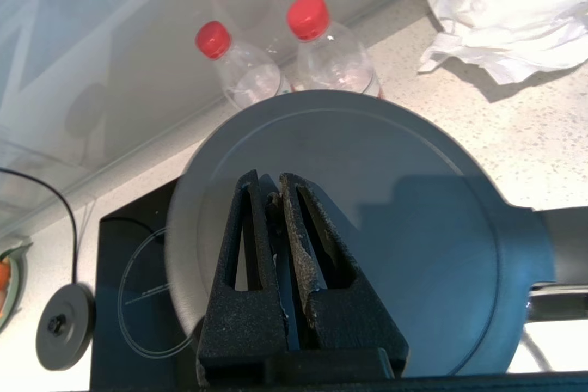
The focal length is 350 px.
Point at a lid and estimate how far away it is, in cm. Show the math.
Pixel: (213, 38)
Edge pixels: (201, 27), (225, 51)
Apparent span = √((225 - 201)² + (51 - 27)²) = 34 px
Real span ≈ 3.1 cm
Depth = focal length · real span / apparent span = 350 · 3.1 / 34 = 31.9 cm
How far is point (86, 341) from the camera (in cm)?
55.4
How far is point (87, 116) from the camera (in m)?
0.53
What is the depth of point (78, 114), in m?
0.52
